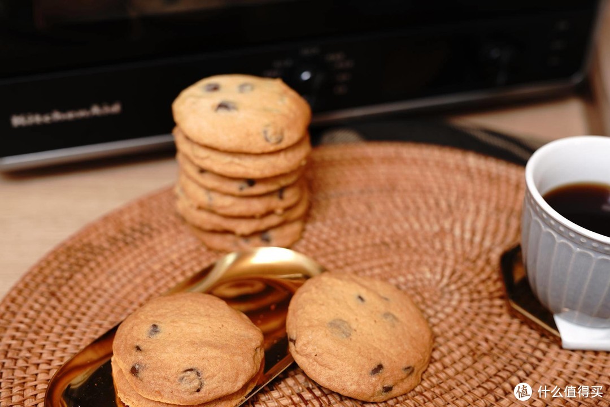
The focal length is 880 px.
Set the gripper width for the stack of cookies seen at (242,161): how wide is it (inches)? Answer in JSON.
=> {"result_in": 2.6}
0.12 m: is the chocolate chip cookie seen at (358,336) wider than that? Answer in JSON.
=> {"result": false}
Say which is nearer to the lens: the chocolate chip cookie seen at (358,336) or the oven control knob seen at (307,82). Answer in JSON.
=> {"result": "chocolate chip cookie"}
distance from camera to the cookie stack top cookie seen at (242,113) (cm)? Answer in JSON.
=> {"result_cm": 43.8}
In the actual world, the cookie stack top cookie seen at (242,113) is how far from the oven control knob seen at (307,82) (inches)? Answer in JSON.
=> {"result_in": 3.8}
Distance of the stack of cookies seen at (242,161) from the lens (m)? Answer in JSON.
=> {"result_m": 0.436}
